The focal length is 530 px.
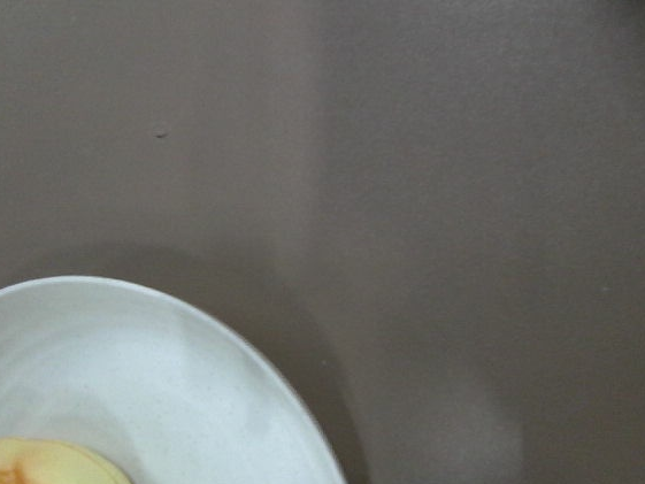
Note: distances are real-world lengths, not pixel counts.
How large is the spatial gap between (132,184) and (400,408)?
0.432 ft

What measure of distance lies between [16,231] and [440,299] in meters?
0.178

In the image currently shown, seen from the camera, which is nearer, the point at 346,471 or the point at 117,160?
the point at 346,471

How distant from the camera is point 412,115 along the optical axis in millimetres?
181

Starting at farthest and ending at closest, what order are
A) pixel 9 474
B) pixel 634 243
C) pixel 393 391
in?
pixel 9 474 → pixel 393 391 → pixel 634 243

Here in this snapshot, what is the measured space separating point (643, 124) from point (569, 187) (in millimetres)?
29

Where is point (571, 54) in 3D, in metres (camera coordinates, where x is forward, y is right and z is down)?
(0.167, 0.080, -0.060)

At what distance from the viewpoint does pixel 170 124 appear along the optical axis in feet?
0.673

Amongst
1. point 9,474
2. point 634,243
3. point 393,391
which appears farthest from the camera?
point 9,474

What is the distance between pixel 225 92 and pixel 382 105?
60mm

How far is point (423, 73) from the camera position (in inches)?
7.06

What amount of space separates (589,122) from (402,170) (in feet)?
0.200

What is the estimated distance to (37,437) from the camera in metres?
0.218

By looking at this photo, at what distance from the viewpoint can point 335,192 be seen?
0.189m

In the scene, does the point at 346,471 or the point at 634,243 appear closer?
the point at 634,243

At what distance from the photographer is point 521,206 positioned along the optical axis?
6.77 inches

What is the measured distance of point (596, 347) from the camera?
16.7 centimetres

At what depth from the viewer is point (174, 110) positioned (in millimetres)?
205

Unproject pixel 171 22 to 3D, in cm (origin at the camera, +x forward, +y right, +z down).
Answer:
(20.4, -5.8, -8.5)

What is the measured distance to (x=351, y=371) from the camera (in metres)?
0.188

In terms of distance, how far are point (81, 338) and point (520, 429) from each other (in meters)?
0.163

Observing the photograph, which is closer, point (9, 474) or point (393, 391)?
point (393, 391)

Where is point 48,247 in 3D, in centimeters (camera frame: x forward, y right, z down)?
(22.3, -11.3, 0.2)
